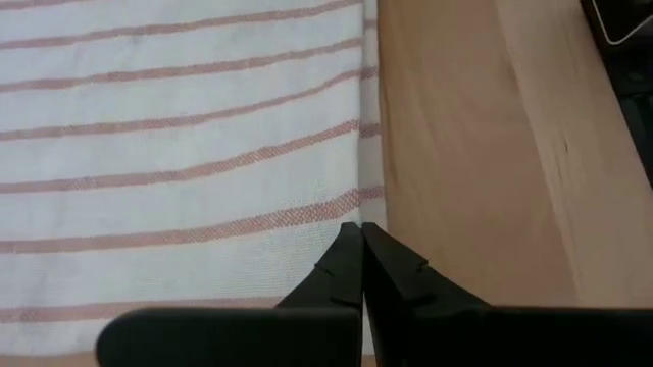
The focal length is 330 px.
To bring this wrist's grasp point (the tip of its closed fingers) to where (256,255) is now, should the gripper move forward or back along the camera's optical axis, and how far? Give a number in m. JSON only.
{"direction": "forward", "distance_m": 0.041}

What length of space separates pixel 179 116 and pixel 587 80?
21.4 centimetres

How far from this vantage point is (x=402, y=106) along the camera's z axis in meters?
0.170

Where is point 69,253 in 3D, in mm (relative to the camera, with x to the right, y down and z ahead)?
(-126, 33, 159)

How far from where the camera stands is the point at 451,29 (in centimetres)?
18.3

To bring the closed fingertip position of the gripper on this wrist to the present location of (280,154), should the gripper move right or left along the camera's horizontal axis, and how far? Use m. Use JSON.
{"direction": "left", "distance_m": 0.035}

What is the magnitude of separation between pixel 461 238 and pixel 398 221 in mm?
29

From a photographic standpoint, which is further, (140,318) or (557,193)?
(557,193)

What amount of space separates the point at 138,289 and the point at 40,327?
47mm

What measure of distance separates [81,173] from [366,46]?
0.550 ft

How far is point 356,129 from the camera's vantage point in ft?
0.536

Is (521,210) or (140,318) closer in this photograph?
(140,318)

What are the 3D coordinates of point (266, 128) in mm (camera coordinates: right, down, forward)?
(-32, -30, 172)

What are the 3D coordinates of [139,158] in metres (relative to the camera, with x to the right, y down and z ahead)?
(-0.100, -0.015, 0.173)

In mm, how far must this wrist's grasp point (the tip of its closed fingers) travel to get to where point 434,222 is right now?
56

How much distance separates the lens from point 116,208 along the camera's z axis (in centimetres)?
16.5

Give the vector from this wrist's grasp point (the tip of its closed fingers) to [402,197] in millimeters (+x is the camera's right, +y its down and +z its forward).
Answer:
(24, -14, 46)

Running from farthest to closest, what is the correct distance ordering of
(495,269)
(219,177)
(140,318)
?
(219,177) → (495,269) → (140,318)

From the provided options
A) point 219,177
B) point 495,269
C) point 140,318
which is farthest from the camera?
point 219,177

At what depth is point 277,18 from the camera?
0.638ft

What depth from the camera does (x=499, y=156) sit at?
0.518ft

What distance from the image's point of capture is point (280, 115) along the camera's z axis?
174 millimetres

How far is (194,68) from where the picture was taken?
0.616 feet

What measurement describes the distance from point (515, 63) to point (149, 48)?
0.208 metres

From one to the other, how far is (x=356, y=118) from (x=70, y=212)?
15.2 centimetres

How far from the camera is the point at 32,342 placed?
5.80 inches

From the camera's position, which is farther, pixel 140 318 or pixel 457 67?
pixel 457 67
